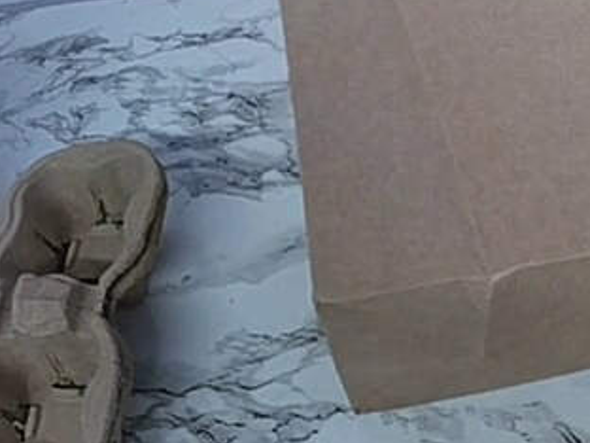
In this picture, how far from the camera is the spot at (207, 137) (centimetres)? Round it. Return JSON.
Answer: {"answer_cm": 44}
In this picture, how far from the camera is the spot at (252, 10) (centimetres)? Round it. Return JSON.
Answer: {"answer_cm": 51}
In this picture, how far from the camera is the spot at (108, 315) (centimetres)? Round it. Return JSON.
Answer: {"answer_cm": 32}
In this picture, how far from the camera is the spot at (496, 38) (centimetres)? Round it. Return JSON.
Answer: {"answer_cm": 27}
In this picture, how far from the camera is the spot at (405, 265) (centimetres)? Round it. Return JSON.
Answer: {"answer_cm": 21}
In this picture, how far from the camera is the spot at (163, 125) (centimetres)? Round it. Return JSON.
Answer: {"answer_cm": 45}
